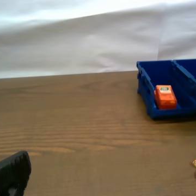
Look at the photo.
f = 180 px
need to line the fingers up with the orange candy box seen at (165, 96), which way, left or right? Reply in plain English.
Horizontally, the orange candy box seen at (165, 96) is offset from the gripper to the right.
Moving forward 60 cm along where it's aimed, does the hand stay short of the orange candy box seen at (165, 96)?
No.
